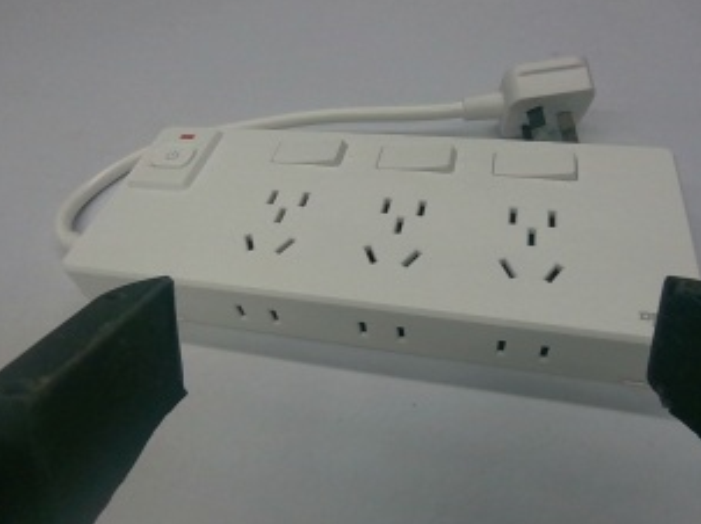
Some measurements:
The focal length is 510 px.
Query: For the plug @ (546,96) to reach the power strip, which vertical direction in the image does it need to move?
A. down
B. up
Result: A
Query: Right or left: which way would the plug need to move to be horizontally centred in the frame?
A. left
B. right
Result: A
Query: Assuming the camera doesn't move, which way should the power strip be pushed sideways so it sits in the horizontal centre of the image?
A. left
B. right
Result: A
